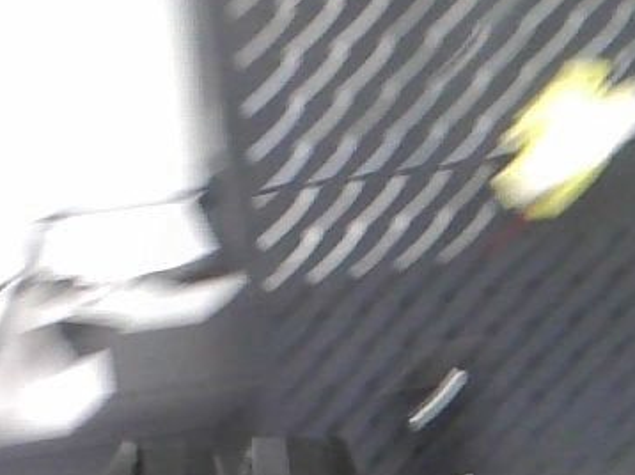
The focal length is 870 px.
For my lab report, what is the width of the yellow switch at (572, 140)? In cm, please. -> 3.5 centimeters
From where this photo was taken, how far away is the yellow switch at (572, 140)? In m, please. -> 0.306 meters
